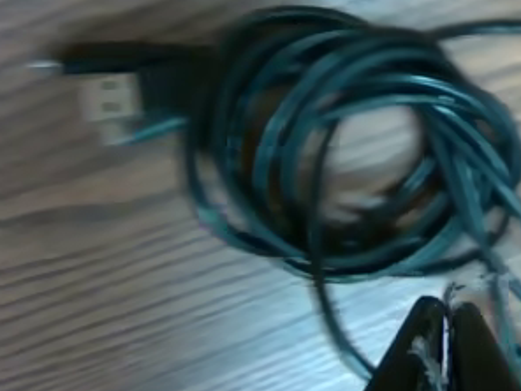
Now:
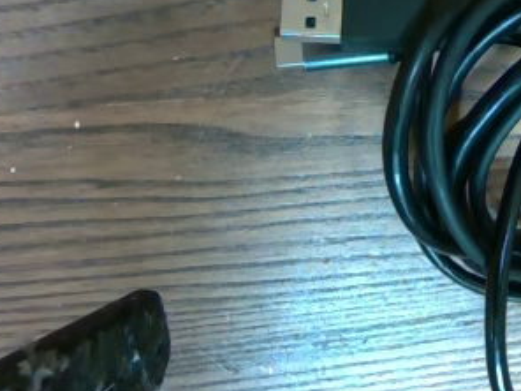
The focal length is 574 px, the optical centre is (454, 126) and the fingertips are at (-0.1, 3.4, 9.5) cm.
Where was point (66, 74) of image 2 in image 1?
out of view
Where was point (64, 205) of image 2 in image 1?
out of view
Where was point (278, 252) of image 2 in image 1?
[158, 294]
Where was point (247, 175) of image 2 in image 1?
[111, 238]
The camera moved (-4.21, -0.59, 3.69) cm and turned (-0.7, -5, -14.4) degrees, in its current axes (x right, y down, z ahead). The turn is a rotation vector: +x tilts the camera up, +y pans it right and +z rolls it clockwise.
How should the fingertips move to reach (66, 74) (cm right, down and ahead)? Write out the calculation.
In image 1: out of view, so can't triangulate
Estimated depth ≈ 13.4 cm
Right of the camera = (x − centre x) × depth / focal length = (66 − 454) × 13.4 / 574 = -9.1 cm
Down from the camera = (y − centre y) × depth / focal length = (74 − 126) × 13.4 / 574 = -1.2 cm
Offset = (right, down, depth) − fingertips = (-9.1, -1.2, 13.4) − (-0.1, 3.4, 9.5) = (-9.0, -4.6, 3.9) cm
Between the fingers? no
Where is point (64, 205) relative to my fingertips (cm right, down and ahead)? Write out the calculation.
In image 1: out of view, so can't triangulate
Estimated depth ≈ 14.3 cm
Right of the camera = (x − centre x) × depth / focal length = (64 − 454) × 14.3 / 574 = -9.7 cm
Down from the camera = (y − centre y) × depth / focal length = (205 − 126) × 14.3 / 574 = 2.0 cm
Offset = (right, down, depth) − fingertips = (-9.7, 2.0, 14.3) − (-0.1, 3.4, 9.5) = (-9.6, -1.4, 4.8) cm
Between the fingers? no
